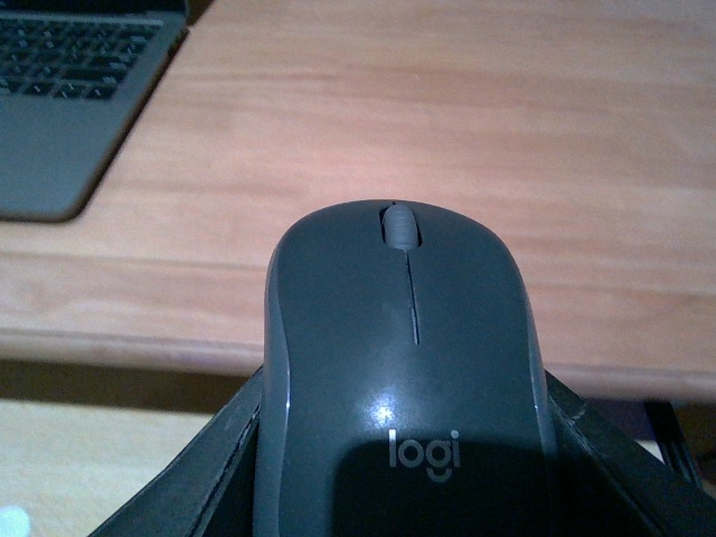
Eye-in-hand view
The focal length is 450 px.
Input: Could you estimate how far the mouse at (404, 368) is from the camera?
(A) 75 mm (B) 46 mm
Output: A
Input: Of pixel (54, 508) and pixel (153, 116), which is a longer way from the camera?
(A) pixel (54, 508) (B) pixel (153, 116)
Output: B
Input: Compared with pixel (157, 493), is pixel (525, 349) farther from the camera?
(A) No (B) Yes
Output: B
Input: Distance of pixel (520, 337) from the lens?
(A) 145 mm (B) 49 mm (C) 28 mm (D) 84 mm
Output: D
Input: what depth is pixel (147, 176) at
(A) 237 mm (B) 786 mm (C) 354 mm (D) 527 mm
Output: A
Input: If you measured straight from the mouse at (404, 368) to pixel (520, 337) with a ruler, what would you get?
Output: 25 mm
